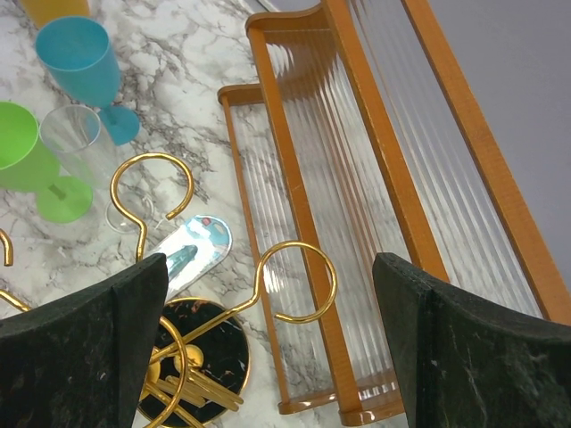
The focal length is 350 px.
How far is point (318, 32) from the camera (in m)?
0.500
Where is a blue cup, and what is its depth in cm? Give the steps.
Location: (74, 48)
Edges: (71, 95), (116, 61)
Size in the image = sqrt((116 - 71)**2 + (95 - 61)**2) = 56 px
Actual size ~ 7.0 cm
Depth = focal length * actual size / size in the image = 350 * 7.0 / 56 = 43.8 cm
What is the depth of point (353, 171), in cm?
59.8
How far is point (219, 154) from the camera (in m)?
0.573
